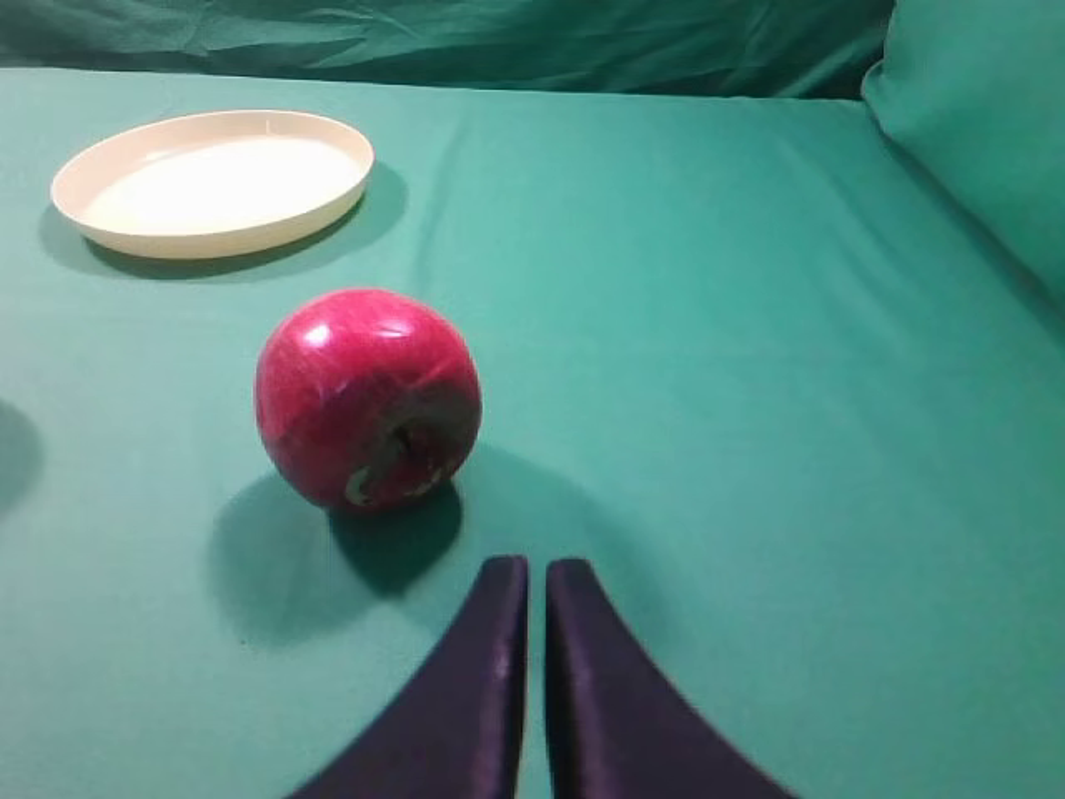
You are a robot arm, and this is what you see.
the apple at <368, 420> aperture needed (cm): 8
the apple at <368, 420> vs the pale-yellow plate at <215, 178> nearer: apple
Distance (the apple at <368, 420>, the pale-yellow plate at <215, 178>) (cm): 34
